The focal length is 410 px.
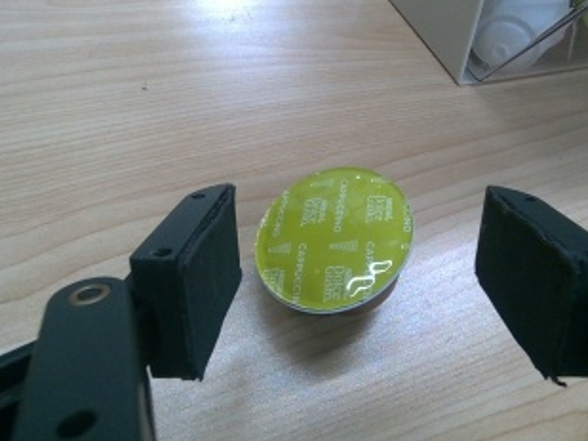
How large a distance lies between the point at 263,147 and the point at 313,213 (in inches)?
3.11

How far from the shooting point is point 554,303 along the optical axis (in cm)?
7.4

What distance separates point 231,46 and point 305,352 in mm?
178

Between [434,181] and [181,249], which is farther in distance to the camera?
[434,181]

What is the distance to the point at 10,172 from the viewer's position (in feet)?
0.596

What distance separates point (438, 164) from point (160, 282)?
0.162 metres

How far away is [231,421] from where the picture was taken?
0.133 m

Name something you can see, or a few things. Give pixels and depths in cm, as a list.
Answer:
- yellow-green capsule lid (333, 238): 12.3 cm

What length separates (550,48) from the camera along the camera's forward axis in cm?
21.8

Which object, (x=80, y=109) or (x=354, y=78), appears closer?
(x=80, y=109)

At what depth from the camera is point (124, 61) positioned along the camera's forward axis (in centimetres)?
22.5

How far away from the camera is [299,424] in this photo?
0.133 meters

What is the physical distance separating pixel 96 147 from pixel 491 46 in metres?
0.209

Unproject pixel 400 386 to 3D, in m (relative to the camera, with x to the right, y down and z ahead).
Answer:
(0.037, 0.058, 0.140)

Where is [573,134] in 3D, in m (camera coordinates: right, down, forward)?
(0.161, -0.050, 0.222)

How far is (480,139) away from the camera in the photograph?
213 millimetres

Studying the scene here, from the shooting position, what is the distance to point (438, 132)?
21.4cm
